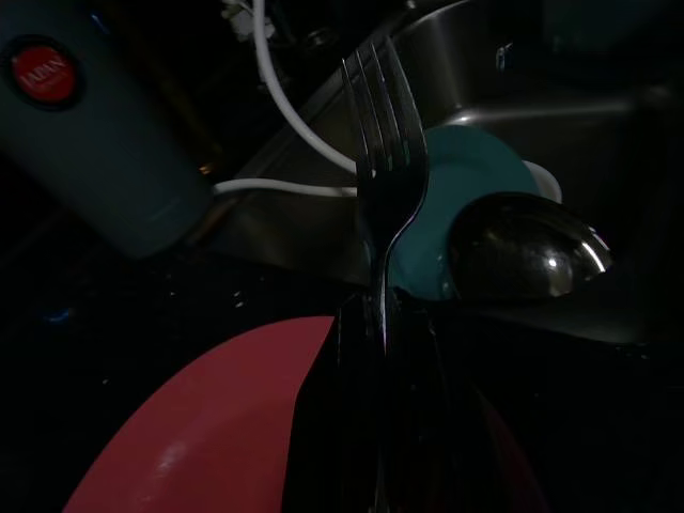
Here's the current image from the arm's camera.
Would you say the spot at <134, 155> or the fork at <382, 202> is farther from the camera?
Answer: The spot at <134, 155>, by depth.
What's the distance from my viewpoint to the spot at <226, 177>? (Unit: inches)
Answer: 19.1 in.
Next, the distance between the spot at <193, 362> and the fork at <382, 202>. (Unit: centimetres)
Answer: approx 17.4 cm
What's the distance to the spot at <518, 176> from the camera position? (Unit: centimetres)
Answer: About 39.3 cm.
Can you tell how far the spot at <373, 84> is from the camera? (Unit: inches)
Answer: That's 5.4 in.
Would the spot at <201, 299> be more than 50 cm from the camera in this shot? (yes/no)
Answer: No.
